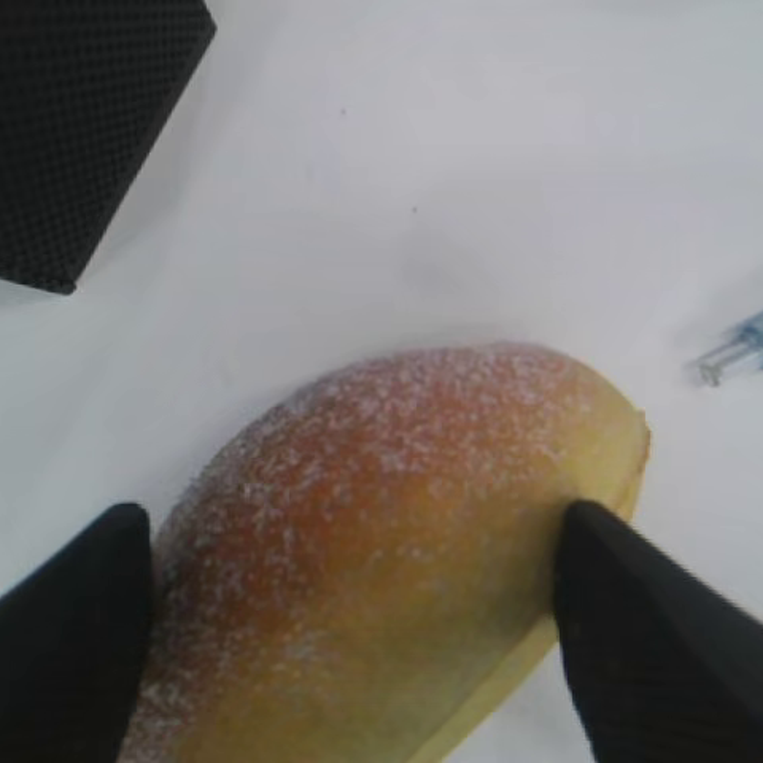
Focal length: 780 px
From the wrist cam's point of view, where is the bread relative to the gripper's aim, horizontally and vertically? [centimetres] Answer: right 0.0 cm, then up 0.7 cm
